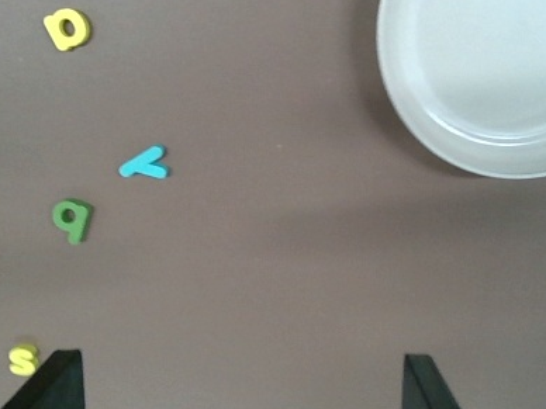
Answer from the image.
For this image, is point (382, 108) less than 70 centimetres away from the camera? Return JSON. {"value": true}
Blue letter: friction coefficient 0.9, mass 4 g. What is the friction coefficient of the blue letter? The blue letter's friction coefficient is 0.9.
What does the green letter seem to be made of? Plastic or foam
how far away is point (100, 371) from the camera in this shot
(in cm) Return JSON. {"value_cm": 45.6}
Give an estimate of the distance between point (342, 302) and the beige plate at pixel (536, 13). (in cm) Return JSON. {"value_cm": 24.7}
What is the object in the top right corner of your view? A white plate
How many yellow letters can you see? Two yellow letters
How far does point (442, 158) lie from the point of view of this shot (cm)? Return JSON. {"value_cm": 35.8}
